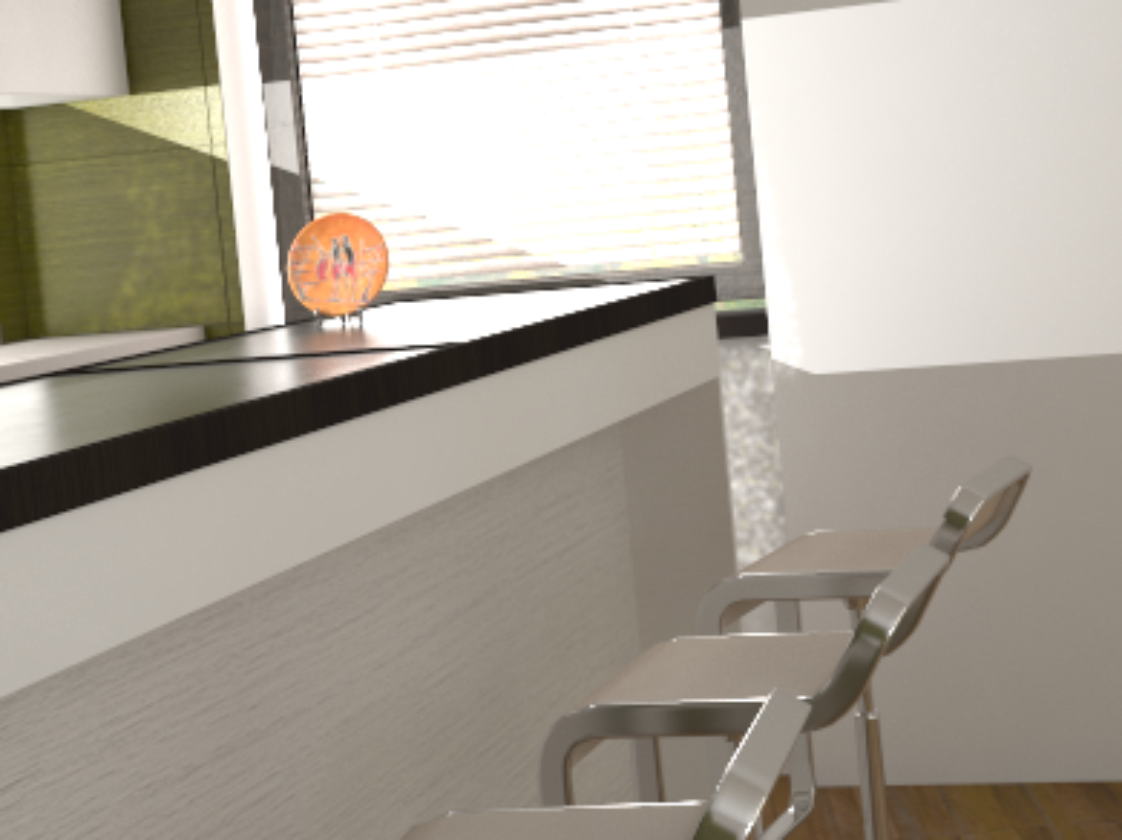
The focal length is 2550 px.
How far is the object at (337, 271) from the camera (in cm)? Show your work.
Opposite edges: (339, 211), (339, 318)
Physical size ≈ 18.4 cm
Apparent size = 318 − 211 = 107 px
Distance = focal length × physical size ÷ apparent size = 2550 × 18.4 ÷ 107 = 438.5 cm
